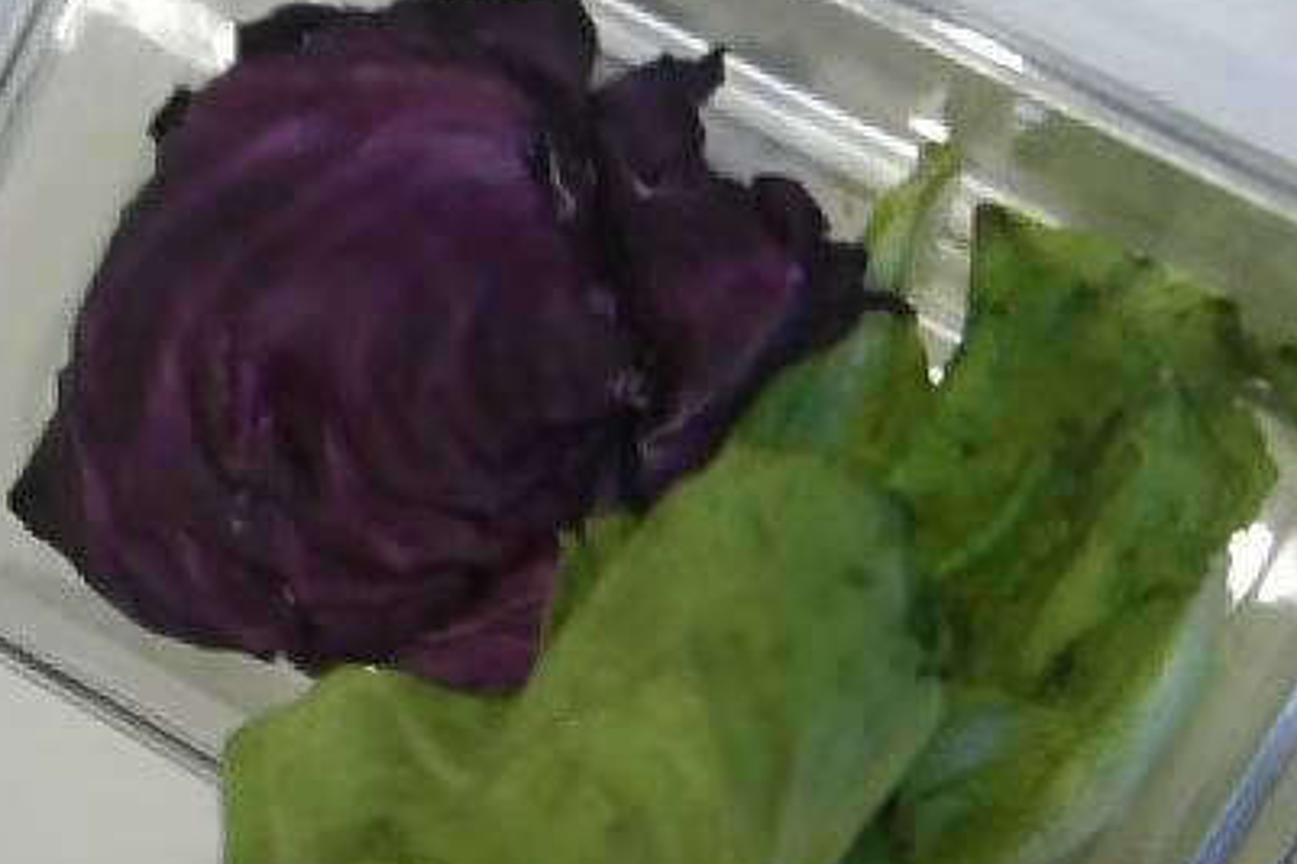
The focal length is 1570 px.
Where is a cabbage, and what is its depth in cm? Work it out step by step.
Location: (431, 296)
Endpoints: (137, 619), (636, 75)
Size in the image = sqrt((636 - 137)**2 + (619 - 75)**2) = 738 px
Physical size ~ 10.5 cm
Distance = focal length * physical size / size in the image = 1570 * 10.5 / 738 = 22.3 cm
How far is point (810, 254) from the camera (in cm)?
22.1
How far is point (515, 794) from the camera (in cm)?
10.7
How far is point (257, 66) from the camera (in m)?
0.23
